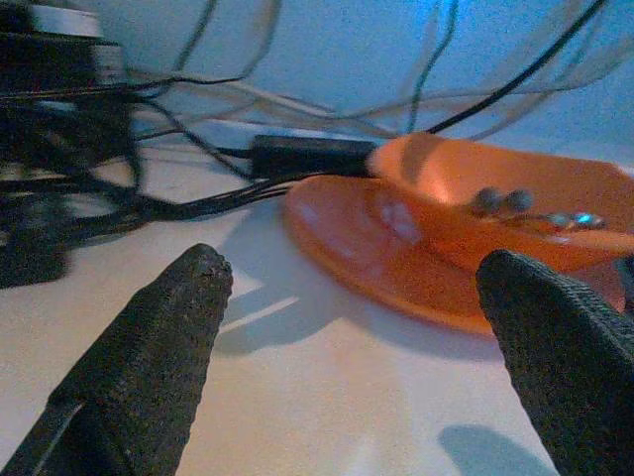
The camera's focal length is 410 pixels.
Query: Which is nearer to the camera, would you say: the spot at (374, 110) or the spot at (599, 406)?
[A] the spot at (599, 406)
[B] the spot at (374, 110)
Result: A
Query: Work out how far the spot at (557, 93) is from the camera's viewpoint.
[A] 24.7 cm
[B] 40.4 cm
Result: B
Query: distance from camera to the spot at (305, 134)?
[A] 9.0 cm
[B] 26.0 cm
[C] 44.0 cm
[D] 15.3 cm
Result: C
